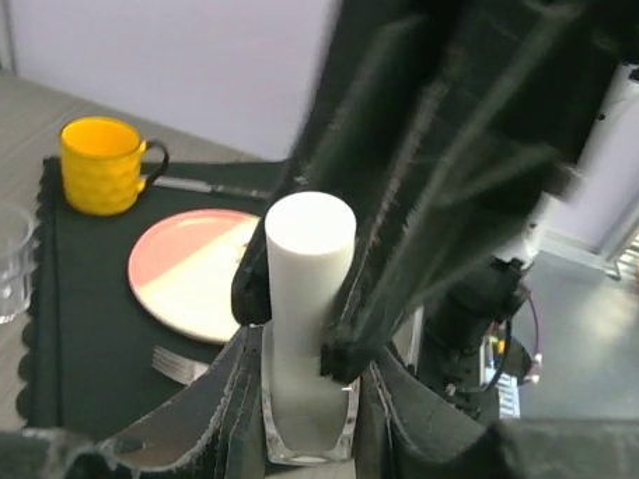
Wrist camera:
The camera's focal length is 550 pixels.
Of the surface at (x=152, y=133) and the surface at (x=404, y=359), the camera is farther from the surface at (x=152, y=133).
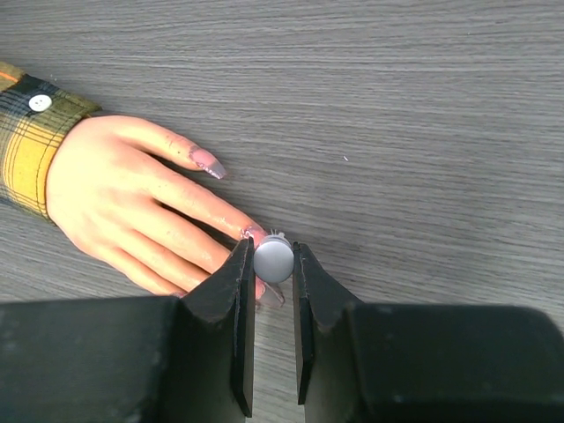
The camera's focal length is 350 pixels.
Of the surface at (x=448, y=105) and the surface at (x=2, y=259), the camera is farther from the surface at (x=2, y=259).
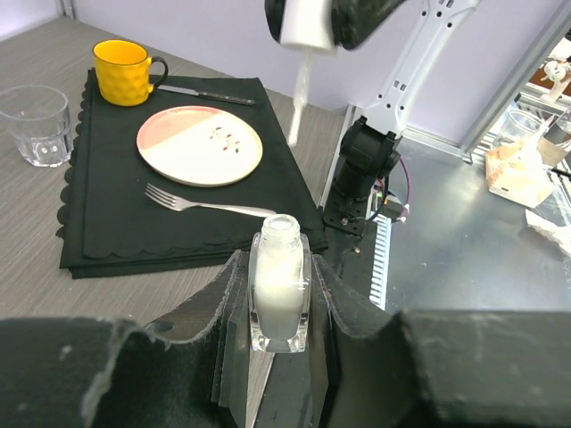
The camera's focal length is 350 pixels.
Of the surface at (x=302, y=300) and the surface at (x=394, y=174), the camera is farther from the surface at (x=394, y=174).
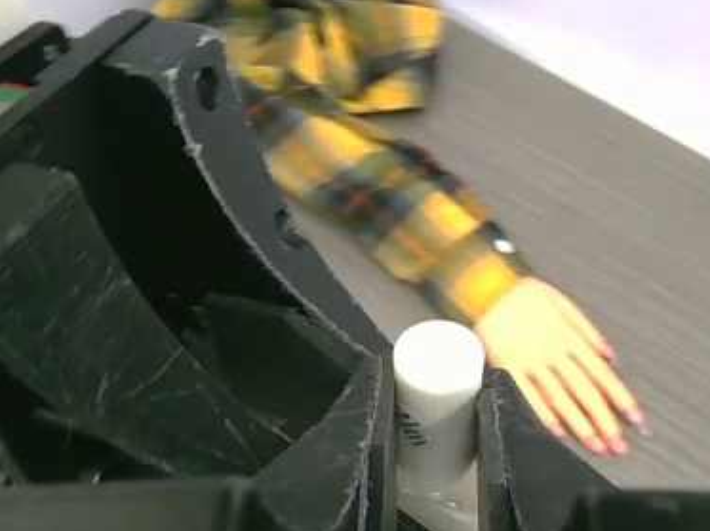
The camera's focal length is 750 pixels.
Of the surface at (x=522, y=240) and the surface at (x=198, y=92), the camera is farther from the surface at (x=522, y=240).
